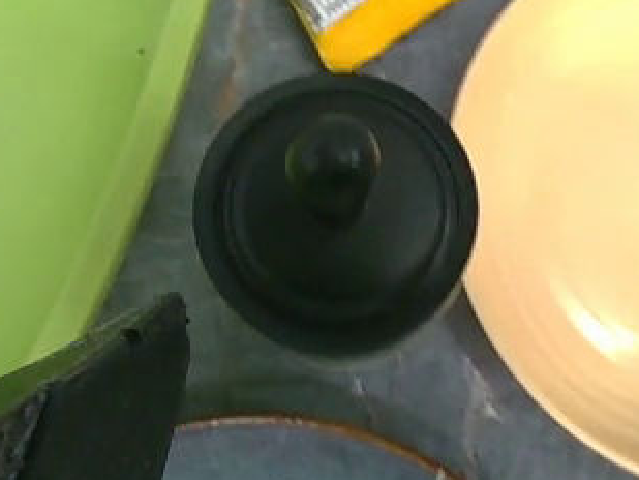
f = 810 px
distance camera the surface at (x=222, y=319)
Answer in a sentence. The distance from the camera to the surface at (x=222, y=319) is 11.0 inches.
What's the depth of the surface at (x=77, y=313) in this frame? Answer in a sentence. The depth at the surface at (x=77, y=313) is 7.9 inches.
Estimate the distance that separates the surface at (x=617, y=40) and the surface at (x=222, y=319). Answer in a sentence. The distance separating the surface at (x=617, y=40) and the surface at (x=222, y=319) is roughly 6.8 inches.
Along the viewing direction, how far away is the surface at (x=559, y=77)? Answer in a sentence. The surface at (x=559, y=77) is at a depth of 11.1 inches.
